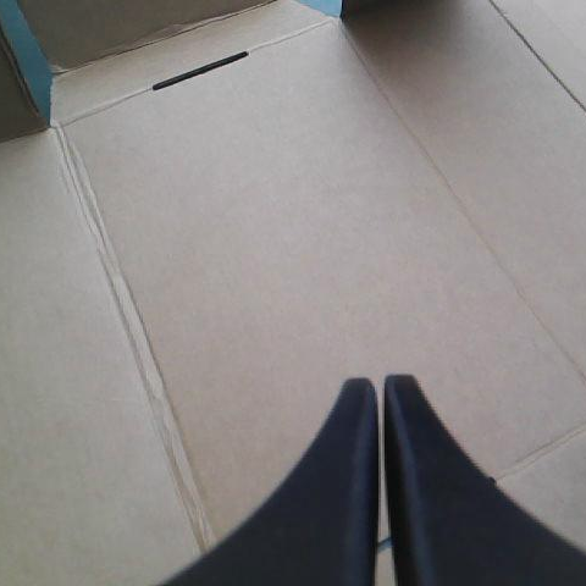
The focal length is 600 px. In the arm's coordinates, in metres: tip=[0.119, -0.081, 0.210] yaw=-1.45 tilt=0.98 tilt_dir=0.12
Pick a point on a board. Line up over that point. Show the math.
Board: at (355, 220)
Going straight down, the gripper lands at: (378, 561)
Gap right in the image ≈ -0.009 m
Gap up in the image ≈ 0.174 m
Image right, in the arm's axes = (cos(yaw), sin(yaw)) = (cos(-1.45), sin(-1.45)) = (0.121, -0.993)
Image up, in the arm's axes = (-sin(yaw), cos(yaw)) = (0.993, 0.121)
Move = gap right × image right + gap up × image up = -0.009 × (0.121, -0.993) + 0.174 × (0.993, 0.121) = (0.172, 0.030) m
Goal = tip + move = (0.119, -0.081) + (0.172, 0.030) = (0.291, -0.051) m
Distance to move = √(0.172² + 0.030²) = 0.175 m
Lined up already (within 0.02 m)? 0.175 ≥ 0.02, so no
